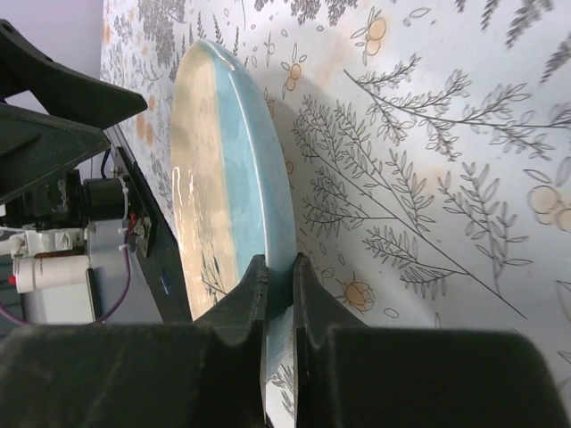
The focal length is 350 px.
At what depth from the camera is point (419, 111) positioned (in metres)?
0.152

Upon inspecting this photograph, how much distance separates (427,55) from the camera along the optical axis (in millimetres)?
147

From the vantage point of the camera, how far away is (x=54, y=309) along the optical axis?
226.5 cm

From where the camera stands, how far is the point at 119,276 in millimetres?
652

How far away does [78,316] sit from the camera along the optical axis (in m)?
2.297

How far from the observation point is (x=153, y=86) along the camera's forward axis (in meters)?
0.416

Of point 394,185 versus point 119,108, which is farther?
point 119,108

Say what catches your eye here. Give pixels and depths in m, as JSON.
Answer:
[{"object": "plate", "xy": [223, 169], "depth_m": 0.215}]

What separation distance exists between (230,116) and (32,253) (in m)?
1.352

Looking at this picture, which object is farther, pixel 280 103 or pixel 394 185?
pixel 280 103

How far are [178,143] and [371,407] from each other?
0.882 ft

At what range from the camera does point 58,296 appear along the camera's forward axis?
230.9 centimetres

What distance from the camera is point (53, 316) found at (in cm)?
224.5

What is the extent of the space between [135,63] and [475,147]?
465mm

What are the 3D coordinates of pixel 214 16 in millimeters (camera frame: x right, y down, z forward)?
(-58, -165, 285)

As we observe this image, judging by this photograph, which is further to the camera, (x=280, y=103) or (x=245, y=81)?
(x=280, y=103)

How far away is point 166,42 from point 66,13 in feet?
1.170

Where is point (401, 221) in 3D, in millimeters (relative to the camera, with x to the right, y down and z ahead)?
(54, 2, 164)
